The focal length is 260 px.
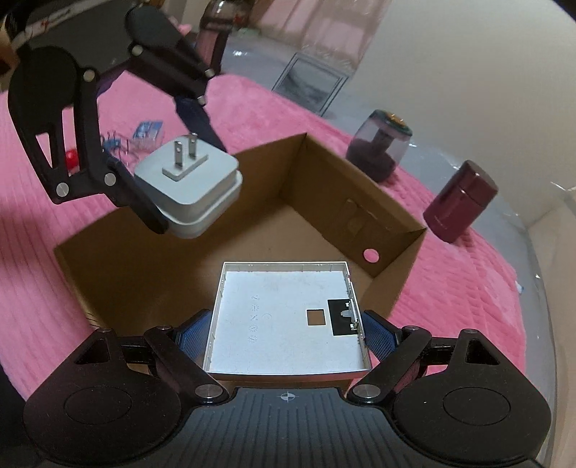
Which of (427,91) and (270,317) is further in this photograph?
(427,91)

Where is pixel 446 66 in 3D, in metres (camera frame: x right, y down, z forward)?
(0.743, -0.847, 0.872)

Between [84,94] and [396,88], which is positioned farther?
[396,88]

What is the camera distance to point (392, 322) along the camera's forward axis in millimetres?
362

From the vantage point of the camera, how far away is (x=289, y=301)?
0.516ft

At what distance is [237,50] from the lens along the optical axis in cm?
116.0

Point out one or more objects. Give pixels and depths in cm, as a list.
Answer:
- flat silver metal tray-shaped cover (288, 324): 14.4 cm

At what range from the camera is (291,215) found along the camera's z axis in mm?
431

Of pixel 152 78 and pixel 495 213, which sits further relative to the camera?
pixel 495 213

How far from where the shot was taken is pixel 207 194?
0.153m

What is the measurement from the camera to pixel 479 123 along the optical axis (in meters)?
0.931

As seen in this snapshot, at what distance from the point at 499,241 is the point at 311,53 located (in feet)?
6.492

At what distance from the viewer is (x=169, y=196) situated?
0.143m

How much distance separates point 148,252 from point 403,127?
1.819 feet

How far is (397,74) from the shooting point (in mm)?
1026

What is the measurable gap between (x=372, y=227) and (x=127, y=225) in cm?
30.3

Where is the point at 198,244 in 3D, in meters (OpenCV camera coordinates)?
(-0.110, -0.005, 0.328)

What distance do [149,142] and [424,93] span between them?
3.988ft
